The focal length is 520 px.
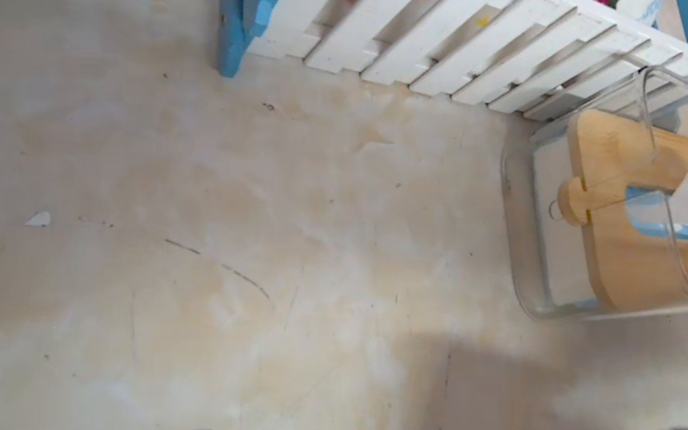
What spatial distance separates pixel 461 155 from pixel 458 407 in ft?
0.434

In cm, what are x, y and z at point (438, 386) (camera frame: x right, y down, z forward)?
(5.0, 8.0, 26.9)

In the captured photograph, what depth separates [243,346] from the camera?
231 mm

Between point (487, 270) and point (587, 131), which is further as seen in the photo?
point (487, 270)

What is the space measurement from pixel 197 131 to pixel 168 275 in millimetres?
59

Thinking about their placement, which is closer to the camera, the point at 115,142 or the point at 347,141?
the point at 115,142

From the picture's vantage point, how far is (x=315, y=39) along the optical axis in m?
0.252

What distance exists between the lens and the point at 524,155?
31.2 centimetres

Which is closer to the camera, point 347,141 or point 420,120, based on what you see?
point 347,141

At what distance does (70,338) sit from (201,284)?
0.150 feet

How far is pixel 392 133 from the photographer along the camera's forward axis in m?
0.290

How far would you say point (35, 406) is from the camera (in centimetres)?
19.8

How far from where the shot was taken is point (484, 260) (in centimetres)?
30.1

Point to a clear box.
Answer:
[529,272]

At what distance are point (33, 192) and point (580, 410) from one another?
11.73 inches

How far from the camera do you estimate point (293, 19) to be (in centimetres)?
23.2

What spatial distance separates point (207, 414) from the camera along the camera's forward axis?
0.220 m

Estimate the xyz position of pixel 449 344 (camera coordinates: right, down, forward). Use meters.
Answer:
(0.058, 0.063, 0.277)
